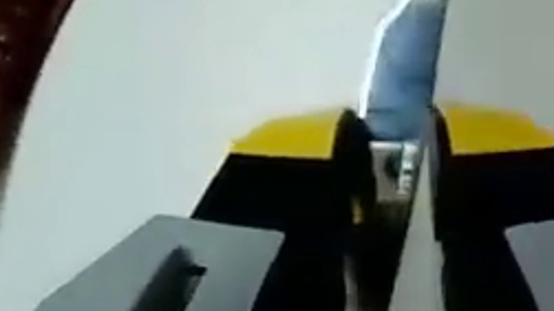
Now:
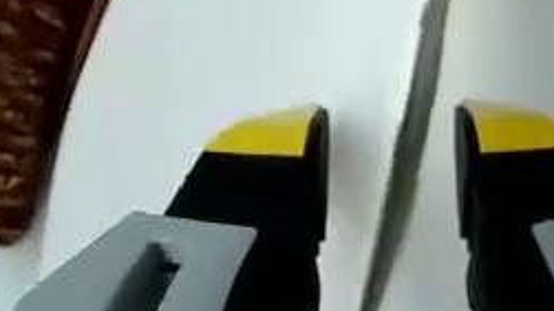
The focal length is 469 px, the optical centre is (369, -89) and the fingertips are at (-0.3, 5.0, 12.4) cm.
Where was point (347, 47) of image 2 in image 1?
[331, 36]
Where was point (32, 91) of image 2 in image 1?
[0, 49]
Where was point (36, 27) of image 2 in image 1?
out of view
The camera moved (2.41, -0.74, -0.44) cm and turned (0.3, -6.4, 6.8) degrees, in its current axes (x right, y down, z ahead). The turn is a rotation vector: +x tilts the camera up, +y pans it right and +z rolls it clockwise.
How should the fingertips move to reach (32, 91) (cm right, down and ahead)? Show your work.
In image 1: (0, 49)
Lens distortion: too large to triangulate
Depth by eye ~ 13.9 cm
Right of the camera ~ -13.4 cm
Down from the camera ~ 7.1 cm
From the fingertips = (right, down, depth) - fingertips = (-13.4, 7.1, 13.9) - (-0.3, 5.0, 12.4) = (-13.1, 2.1, 1.5) cm
Is that point where the fingertips would close? no
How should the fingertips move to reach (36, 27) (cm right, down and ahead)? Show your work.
In image 1: out of view, so can't triangulate
Depth by eye ~ 14.5 cm
Right of the camera ~ -13.1 cm
Down from the camera ~ 4.5 cm
From the fingertips = (right, down, depth) - fingertips = (-13.1, 4.5, 14.5) - (-0.3, 5.0, 12.4) = (-12.8, -0.5, 2.1) cm
Is that point where the fingertips would close? no
